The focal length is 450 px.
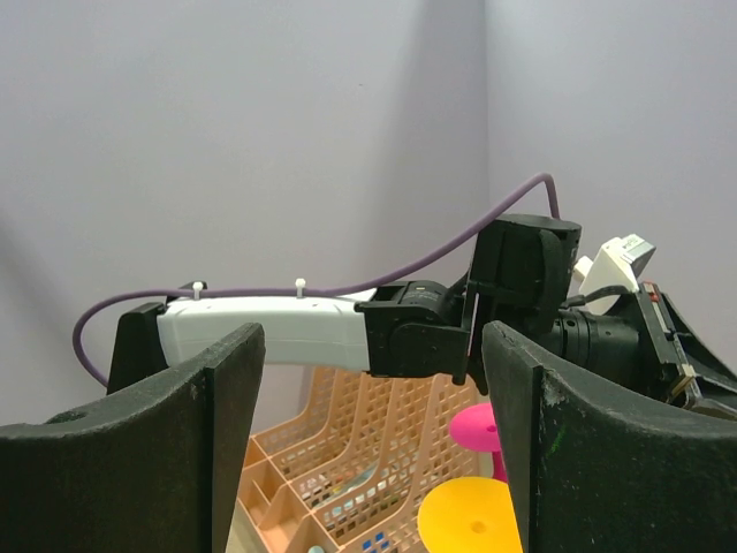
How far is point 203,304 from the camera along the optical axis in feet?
1.207

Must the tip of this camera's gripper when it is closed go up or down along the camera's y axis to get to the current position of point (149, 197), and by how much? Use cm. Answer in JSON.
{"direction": "up", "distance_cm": 15.0}

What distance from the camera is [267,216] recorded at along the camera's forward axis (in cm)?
79.9

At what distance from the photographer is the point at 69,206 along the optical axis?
662 mm

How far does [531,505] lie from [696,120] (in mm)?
726

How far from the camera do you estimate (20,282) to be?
2.143 ft

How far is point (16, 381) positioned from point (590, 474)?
0.842 metres

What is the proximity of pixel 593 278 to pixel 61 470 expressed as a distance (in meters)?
0.395

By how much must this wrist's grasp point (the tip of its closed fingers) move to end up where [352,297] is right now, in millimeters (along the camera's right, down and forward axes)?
(-17, -4, 197)

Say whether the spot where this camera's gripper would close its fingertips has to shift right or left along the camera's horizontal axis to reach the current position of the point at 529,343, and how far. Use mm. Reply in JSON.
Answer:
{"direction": "right", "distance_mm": 42}

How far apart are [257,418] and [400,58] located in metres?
0.745

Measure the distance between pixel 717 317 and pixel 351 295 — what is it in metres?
0.604

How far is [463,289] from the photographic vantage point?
1.111 ft

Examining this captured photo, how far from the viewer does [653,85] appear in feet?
2.194

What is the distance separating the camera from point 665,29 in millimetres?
640

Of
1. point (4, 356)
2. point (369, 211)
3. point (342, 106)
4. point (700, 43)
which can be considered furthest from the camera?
point (369, 211)

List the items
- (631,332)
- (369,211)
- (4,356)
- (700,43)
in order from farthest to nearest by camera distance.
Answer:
(369,211) > (4,356) > (700,43) > (631,332)

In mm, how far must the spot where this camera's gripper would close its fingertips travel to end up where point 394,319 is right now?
172

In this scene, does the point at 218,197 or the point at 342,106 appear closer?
the point at 218,197

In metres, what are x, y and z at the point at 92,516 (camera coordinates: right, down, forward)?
(-0.040, 0.033, 0.064)

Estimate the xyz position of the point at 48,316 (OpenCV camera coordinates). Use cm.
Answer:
(-49.7, 5.1, 67.8)

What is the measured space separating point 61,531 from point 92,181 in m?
0.743

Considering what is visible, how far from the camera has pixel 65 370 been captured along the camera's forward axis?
27.58 inches

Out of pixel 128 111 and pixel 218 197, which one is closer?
pixel 128 111

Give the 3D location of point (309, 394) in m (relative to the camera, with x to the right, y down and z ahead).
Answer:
(-0.131, 0.218, 0.881)

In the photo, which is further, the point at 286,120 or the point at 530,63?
the point at 530,63

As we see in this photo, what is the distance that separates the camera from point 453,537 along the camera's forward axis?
0.861ft
